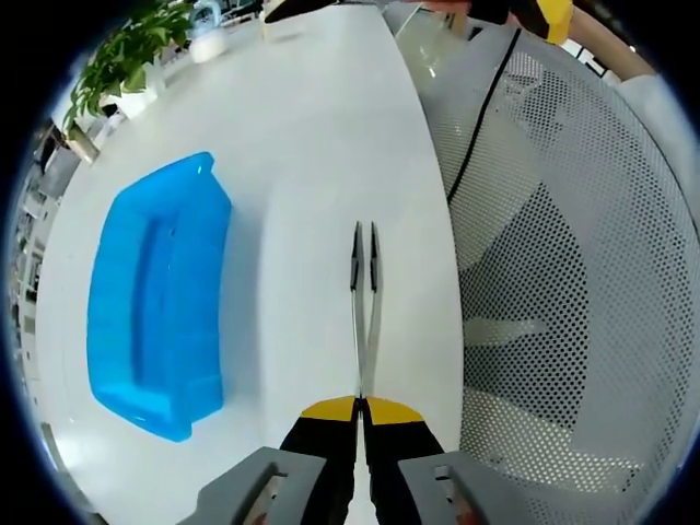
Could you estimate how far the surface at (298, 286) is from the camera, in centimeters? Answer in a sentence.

From the lens, the surface at (298, 286) is about 14.3 centimeters away.

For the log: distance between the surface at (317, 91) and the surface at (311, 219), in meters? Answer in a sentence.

The 3D distance between the surface at (317, 91) and the surface at (311, 219) comes to 0.187 meters.

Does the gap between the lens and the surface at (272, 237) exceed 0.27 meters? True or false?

False

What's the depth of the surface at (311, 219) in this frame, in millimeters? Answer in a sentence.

From the viewpoint of this photo, the surface at (311, 219) is 154 millimeters away.

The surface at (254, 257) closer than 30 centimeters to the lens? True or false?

True

